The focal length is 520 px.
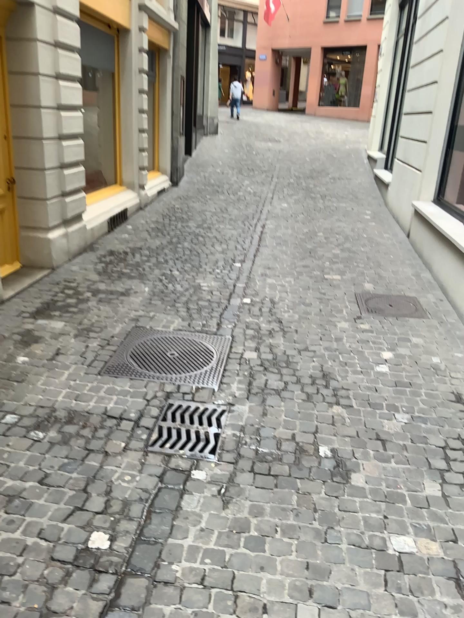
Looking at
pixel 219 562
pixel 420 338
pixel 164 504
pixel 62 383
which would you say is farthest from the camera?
pixel 420 338

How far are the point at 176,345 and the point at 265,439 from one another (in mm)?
1304

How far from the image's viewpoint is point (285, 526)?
7.34 feet

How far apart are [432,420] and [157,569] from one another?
189 centimetres

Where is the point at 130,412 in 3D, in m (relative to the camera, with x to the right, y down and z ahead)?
(-0.60, 0.66, 3.07)

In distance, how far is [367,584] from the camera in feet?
6.37

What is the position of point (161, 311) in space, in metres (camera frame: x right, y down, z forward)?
(-0.60, 0.08, 4.49)

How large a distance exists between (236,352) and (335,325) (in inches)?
38.9

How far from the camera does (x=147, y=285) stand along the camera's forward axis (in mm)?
4918

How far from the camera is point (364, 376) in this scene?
3.57 m

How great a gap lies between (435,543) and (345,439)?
78 centimetres

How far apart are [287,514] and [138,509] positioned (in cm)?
67

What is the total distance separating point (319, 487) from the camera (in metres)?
2.49

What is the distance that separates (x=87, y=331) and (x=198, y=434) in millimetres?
1603

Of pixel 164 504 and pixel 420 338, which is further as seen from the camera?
pixel 420 338

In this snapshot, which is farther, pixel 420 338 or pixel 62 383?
pixel 420 338

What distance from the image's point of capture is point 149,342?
3.95 metres

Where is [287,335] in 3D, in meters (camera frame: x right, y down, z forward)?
(0.46, 0.27, 4.17)

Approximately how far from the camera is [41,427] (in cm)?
284

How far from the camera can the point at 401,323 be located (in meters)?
4.51

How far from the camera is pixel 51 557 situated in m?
2.01

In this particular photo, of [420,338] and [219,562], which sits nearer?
[219,562]

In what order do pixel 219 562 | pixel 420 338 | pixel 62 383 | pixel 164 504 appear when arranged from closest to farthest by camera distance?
pixel 219 562 → pixel 164 504 → pixel 62 383 → pixel 420 338
